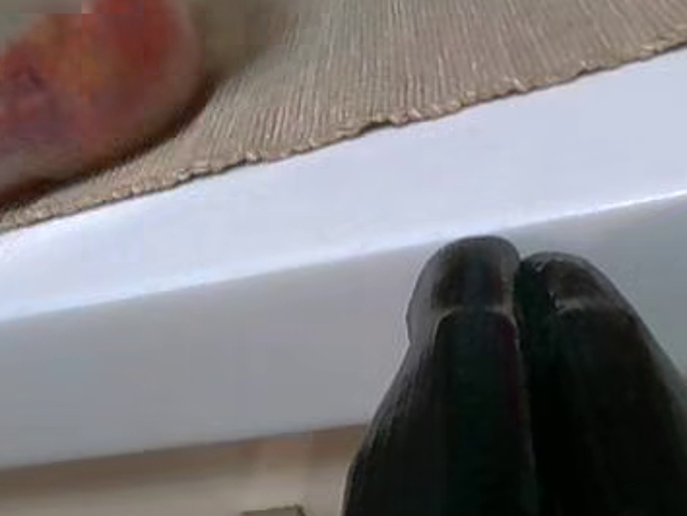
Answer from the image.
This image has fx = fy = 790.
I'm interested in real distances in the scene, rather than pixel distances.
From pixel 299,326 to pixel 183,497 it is 71 millimeters.
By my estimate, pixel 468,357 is 70 millimeters from the camera.
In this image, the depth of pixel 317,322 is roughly 115 millimeters.
